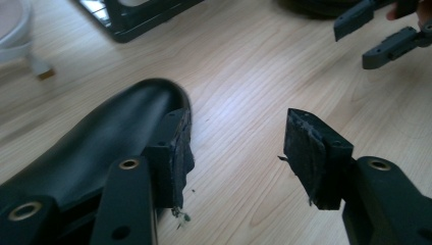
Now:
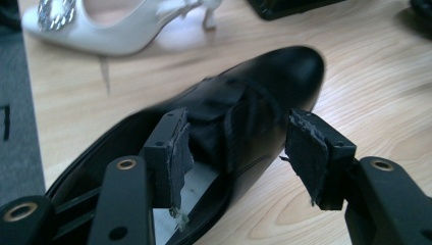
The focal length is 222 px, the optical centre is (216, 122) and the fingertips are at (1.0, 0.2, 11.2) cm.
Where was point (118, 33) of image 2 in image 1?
out of view
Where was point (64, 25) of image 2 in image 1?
out of view
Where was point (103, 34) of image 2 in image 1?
out of view
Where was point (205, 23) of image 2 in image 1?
[33, 71]
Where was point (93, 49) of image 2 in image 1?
out of view
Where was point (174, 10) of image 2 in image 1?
out of view
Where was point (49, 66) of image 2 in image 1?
out of view
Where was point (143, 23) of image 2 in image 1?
out of view
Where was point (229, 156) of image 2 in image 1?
out of view
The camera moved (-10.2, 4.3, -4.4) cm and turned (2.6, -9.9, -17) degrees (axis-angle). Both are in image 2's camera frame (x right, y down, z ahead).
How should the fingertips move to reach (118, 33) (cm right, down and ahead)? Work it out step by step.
Match in image 1: out of view, so can't triangulate
Depth by eye ~ 23.1 cm
Right of the camera = (x - centre x) * depth / focal length = (118 - 216) * 23.1 / 222 = -10.2 cm
Down from the camera = (y - centre y) * depth / focal length = (33 - 122) * 23.1 / 222 = -9.3 cm
From the fingertips = (right, down, depth) - fingertips = (-10.2, -9.3, 23.1) - (1.0, 0.2, 11.2) = (-11.2, -9.5, 11.9) cm
Between the fingers? no
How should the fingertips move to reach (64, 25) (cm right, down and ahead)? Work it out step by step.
Match in image 1: out of view, so can't triangulate
Depth by eye ~ 22.4 cm
Right of the camera ~ -15.5 cm
Down from the camera ~ -10.0 cm
From the fingertips = (right, down, depth) - fingertips = (-15.5, -10.0, 22.4) - (1.0, 0.2, 11.2) = (-16.5, -10.2, 11.2) cm
Between the fingers? no
